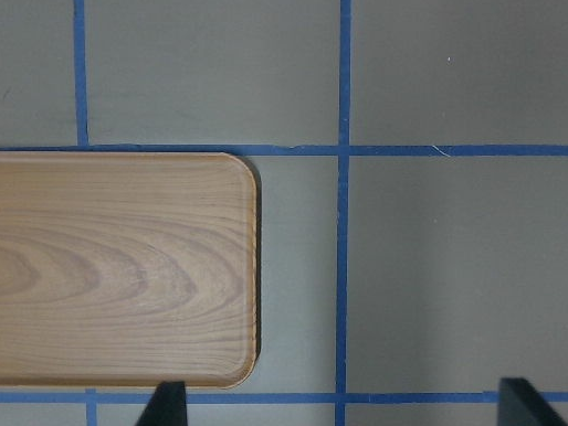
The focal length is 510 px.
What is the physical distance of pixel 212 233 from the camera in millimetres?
487

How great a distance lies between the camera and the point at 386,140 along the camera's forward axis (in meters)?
0.476

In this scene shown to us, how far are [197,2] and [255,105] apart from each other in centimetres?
10.7

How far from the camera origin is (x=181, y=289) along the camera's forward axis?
1.619ft

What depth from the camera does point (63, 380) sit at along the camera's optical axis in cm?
50.6

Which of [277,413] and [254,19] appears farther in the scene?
[277,413]

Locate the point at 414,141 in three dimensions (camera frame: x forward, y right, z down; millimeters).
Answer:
(475, 123, -67)

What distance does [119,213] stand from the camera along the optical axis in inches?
19.23

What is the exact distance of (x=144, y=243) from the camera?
0.490 meters

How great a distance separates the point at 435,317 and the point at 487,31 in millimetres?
273

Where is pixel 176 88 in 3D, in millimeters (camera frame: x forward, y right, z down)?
(477, -100, -116)

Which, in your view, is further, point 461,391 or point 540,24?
point 461,391

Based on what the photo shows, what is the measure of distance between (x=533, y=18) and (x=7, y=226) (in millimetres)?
529

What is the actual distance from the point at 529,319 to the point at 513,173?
143mm

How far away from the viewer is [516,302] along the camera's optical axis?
1.598 ft

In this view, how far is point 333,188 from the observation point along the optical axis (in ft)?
1.581

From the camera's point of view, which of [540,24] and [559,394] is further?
[559,394]

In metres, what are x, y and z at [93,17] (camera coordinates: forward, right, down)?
(0.473, -0.175, -0.180)

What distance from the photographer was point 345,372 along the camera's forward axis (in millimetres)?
499

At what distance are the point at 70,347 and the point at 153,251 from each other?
0.410ft

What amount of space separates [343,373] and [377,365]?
0.034 metres
